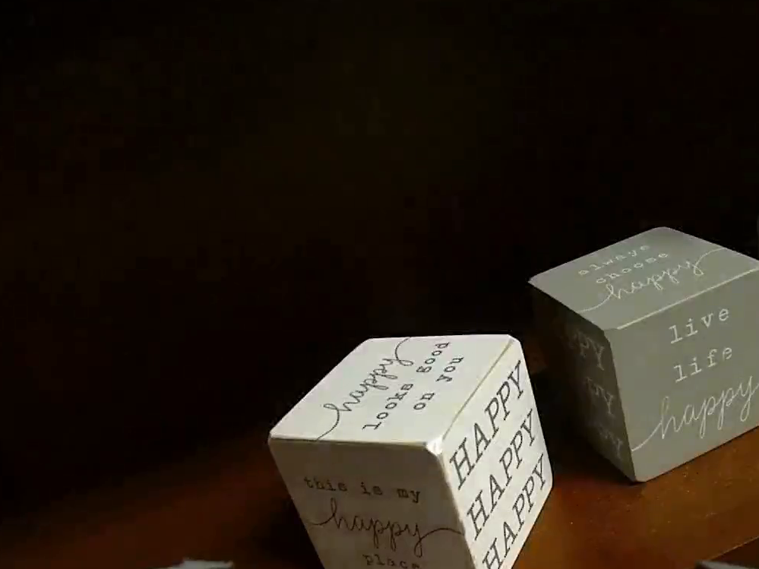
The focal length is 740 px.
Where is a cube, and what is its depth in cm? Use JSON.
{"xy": [413, 464], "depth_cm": 25.1}
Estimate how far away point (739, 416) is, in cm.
31.8
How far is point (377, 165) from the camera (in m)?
0.469
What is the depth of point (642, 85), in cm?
49.1
